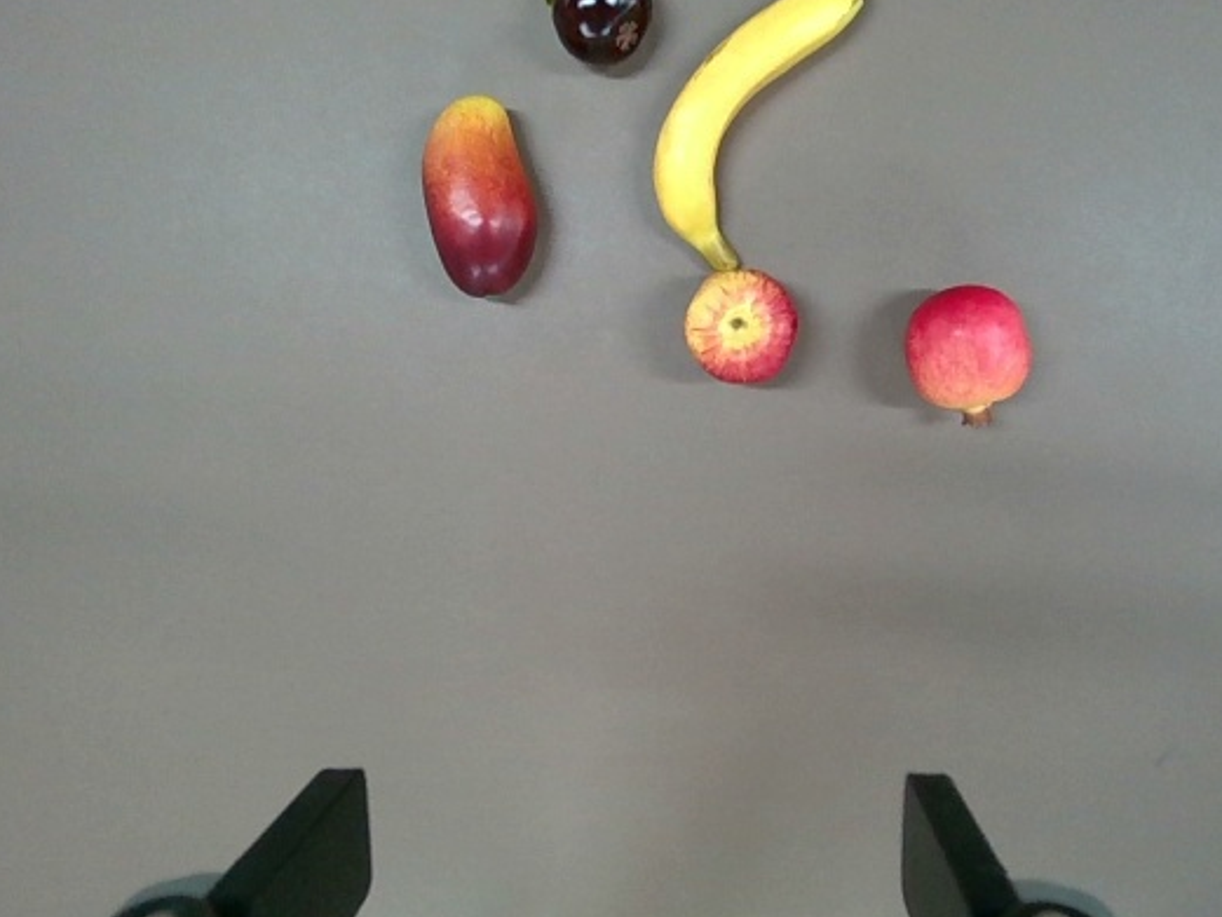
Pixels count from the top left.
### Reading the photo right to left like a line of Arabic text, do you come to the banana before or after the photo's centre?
before

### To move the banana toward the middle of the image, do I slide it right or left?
left

